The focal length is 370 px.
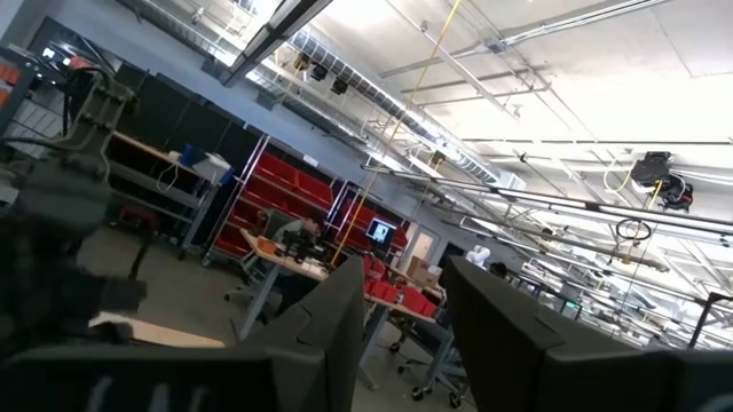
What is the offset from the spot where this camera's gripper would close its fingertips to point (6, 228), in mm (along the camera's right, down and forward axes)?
(-331, -1, 214)

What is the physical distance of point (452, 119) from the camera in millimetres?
4740

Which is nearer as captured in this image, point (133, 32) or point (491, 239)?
point (133, 32)

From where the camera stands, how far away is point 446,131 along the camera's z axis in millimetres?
4849

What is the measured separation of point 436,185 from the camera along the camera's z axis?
5.395m

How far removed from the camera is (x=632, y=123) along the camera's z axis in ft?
10.558

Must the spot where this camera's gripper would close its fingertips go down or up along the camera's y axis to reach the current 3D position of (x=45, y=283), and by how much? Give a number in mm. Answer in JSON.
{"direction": "down", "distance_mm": 49}

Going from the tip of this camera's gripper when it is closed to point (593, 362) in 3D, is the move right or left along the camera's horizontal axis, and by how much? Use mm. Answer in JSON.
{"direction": "right", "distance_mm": 18}

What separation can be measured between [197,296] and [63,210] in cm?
339.3

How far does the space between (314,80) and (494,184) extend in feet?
9.194

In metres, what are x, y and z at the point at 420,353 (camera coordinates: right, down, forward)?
(0.663, 1.845, 4.688)

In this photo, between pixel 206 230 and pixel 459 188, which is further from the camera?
pixel 459 188

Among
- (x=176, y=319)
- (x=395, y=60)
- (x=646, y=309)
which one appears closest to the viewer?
(x=176, y=319)

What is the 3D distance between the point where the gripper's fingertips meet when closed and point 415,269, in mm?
3587

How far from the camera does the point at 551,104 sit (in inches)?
138.57

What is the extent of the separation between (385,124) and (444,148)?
88.7 cm

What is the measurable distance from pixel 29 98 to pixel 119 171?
6.981 feet

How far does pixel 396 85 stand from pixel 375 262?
238.5 cm

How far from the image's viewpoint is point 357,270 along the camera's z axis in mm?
93

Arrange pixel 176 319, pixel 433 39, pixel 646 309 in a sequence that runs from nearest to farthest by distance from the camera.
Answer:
pixel 176 319
pixel 433 39
pixel 646 309

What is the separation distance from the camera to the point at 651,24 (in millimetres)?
2292

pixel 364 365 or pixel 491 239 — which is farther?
pixel 491 239

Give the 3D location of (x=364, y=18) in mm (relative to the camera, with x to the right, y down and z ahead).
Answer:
(-40, -1829, 3540)

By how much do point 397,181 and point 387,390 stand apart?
2924 mm

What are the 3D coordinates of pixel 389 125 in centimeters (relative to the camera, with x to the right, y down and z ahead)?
(29.3, -115.2, 512.0)

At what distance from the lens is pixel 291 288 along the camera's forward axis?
124.06 inches

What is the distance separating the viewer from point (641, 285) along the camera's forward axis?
4688mm
